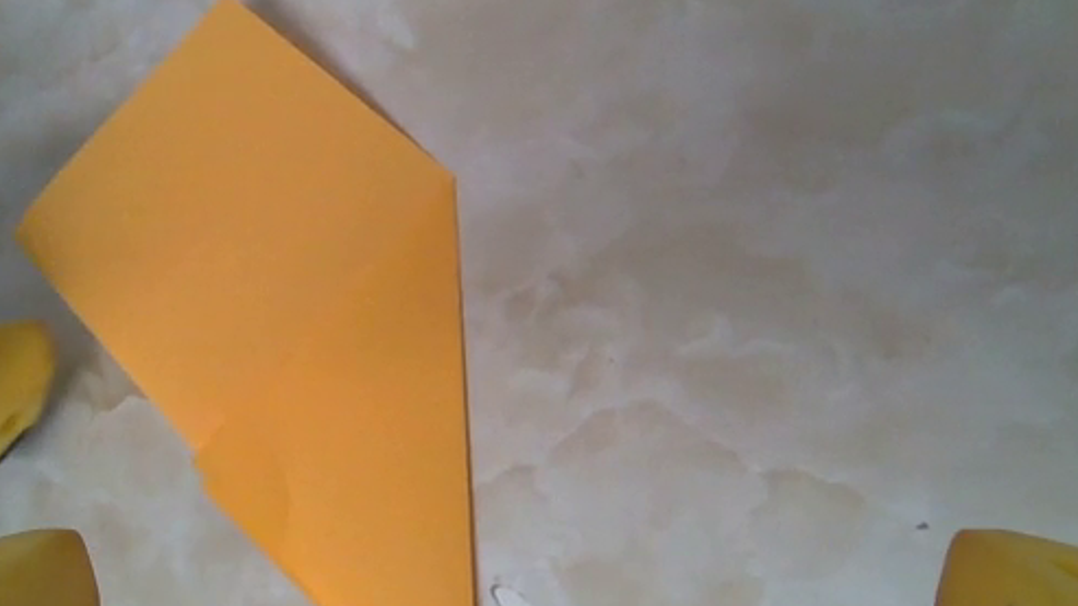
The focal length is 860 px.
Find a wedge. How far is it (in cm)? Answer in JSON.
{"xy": [285, 351], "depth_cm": 21.7}
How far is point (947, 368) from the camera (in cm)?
15.3
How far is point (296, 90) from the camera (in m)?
0.237
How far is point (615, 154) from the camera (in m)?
0.194
